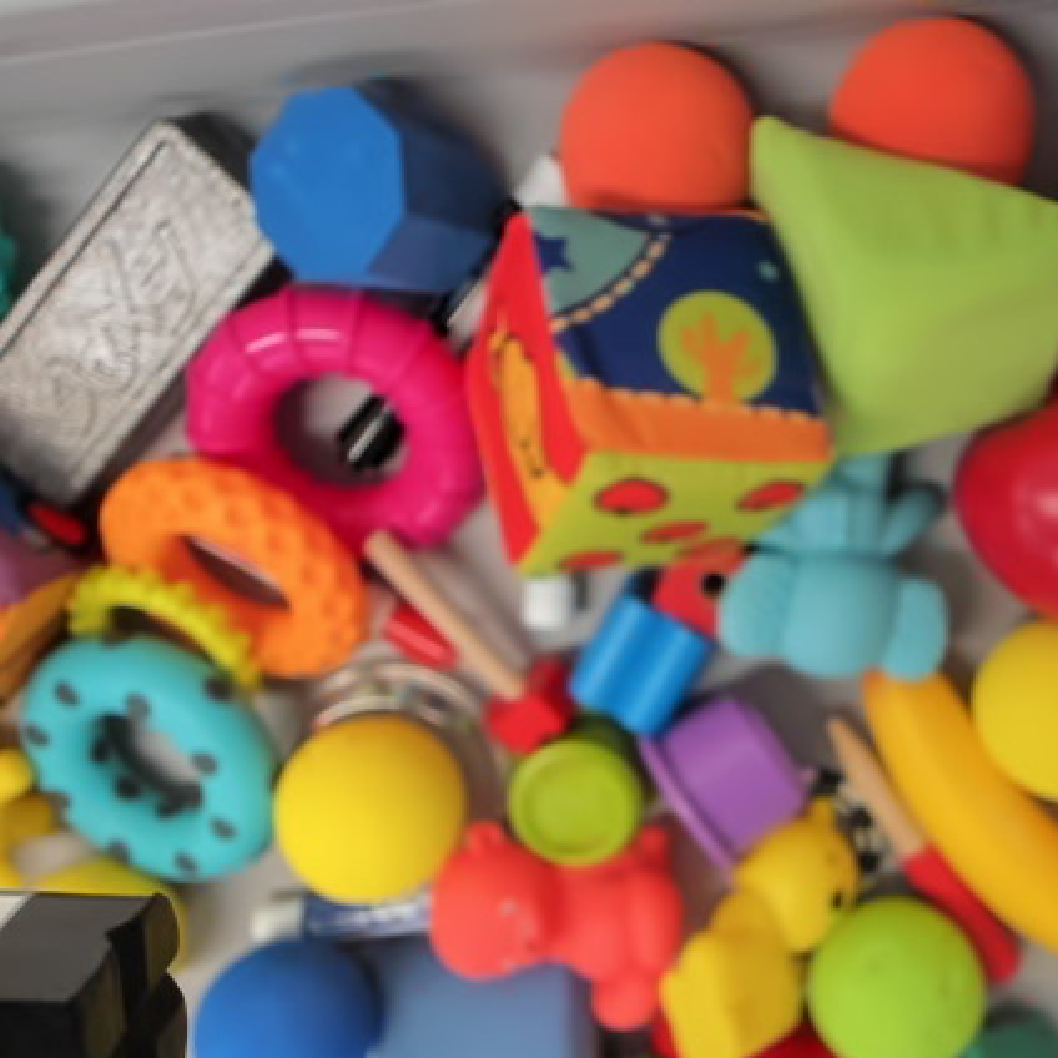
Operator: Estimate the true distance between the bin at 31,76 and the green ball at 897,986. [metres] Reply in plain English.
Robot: The straight-line distance between the bin at 31,76 and the green ball at 897,986 is 0.378 m.
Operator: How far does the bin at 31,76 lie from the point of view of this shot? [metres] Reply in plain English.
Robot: From the look of it, the bin at 31,76 is 0.345 m from the camera.
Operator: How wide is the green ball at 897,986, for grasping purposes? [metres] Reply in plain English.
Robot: To grasp the green ball at 897,986, the gripper must open about 0.059 m.
